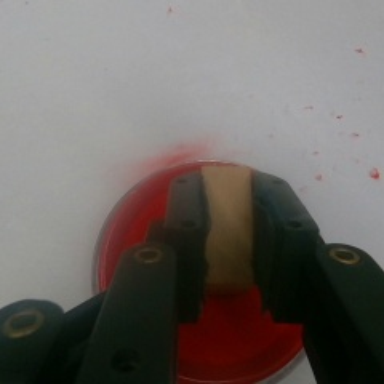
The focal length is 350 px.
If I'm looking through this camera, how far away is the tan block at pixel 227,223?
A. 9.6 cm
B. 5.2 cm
A
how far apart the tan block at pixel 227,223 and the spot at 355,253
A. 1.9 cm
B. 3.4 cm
B
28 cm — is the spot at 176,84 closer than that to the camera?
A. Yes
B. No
A
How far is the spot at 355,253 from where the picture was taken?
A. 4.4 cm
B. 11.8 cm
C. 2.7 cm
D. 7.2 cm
D
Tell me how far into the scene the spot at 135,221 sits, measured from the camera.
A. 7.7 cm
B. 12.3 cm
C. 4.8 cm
B
